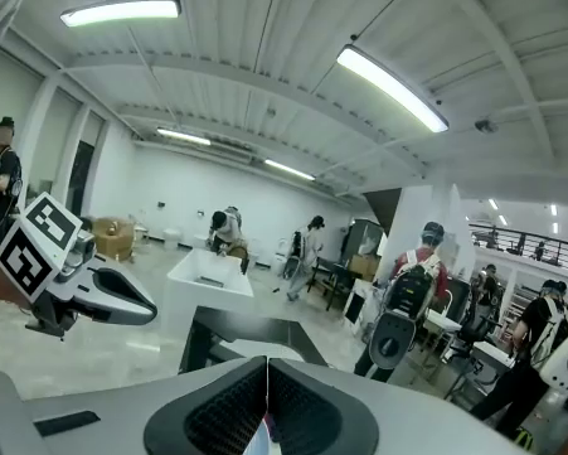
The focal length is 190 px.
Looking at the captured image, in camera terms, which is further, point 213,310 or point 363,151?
point 363,151

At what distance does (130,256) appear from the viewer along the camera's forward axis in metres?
2.759

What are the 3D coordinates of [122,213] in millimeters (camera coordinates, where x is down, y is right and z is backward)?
(-505, -3912, -3792)

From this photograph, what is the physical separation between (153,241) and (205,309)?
461.0cm

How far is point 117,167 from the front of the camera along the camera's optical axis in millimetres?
3342

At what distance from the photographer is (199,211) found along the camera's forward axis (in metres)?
4.616

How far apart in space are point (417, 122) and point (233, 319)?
278.0cm

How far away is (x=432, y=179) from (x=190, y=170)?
16.485ft

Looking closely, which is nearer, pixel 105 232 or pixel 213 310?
pixel 213 310

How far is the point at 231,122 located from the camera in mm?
3330

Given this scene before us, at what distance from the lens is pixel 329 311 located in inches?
125.43

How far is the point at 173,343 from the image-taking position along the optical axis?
1.243 metres

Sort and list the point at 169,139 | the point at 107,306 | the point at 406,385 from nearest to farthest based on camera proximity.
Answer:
the point at 107,306, the point at 406,385, the point at 169,139

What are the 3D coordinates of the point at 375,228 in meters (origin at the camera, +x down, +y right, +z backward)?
(-0.019, 2.083, -4.154)

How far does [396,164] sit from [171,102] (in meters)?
3.921

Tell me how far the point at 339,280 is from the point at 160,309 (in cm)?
293.7

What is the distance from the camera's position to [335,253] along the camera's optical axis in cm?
571.2

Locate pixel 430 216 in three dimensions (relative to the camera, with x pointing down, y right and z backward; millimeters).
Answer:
(-236, 2086, -2417)

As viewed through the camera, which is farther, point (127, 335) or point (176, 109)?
point (176, 109)

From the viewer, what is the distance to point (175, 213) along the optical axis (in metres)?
4.442

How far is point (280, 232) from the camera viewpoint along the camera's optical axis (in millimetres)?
5223

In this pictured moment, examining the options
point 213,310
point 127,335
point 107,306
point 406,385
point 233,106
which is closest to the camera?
point 107,306

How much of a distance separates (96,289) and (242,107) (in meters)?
3.301
